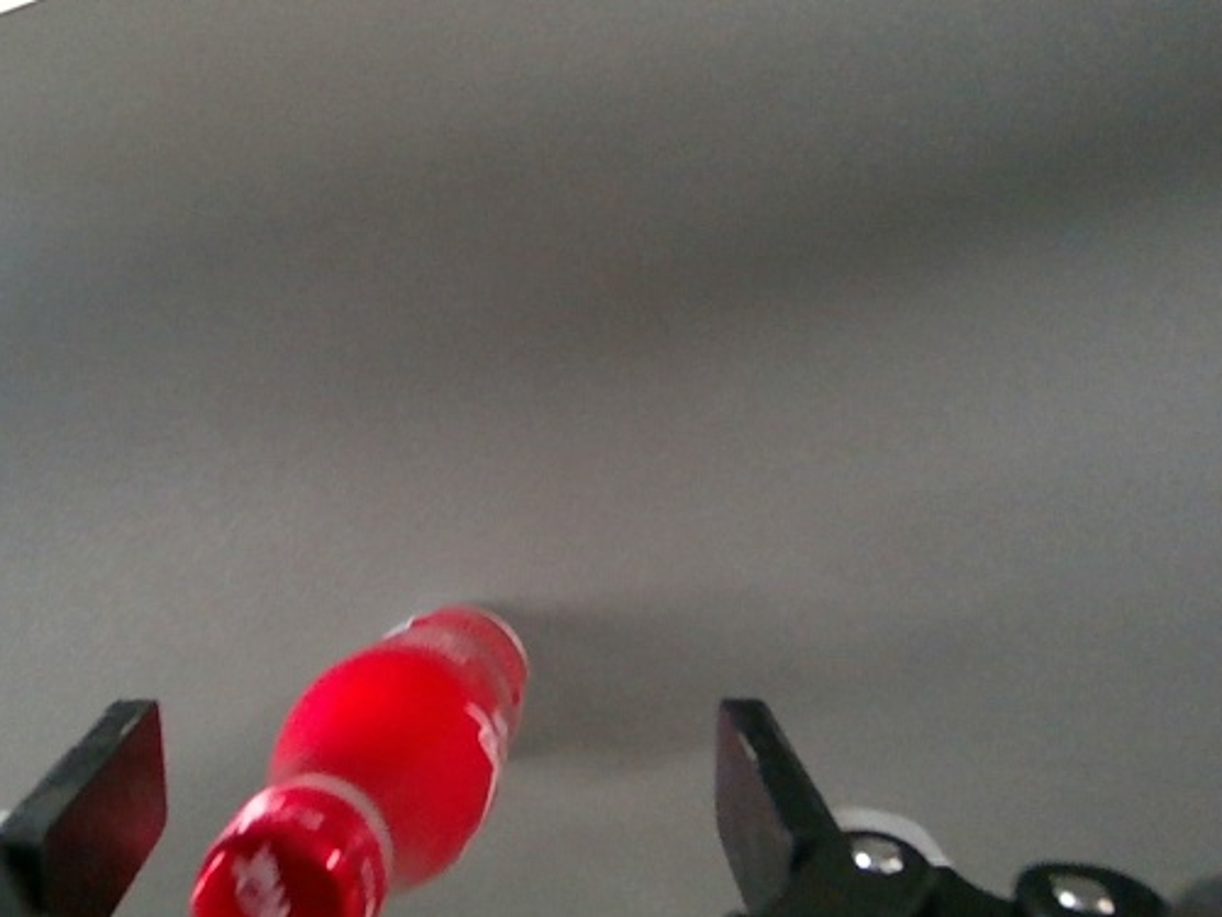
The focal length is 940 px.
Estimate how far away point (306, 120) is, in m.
0.347
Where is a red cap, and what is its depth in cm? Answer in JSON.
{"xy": [291, 886], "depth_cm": 14.4}
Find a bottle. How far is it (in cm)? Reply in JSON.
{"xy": [389, 757], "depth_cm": 18.4}
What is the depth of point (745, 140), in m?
0.329
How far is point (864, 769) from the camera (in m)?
0.301
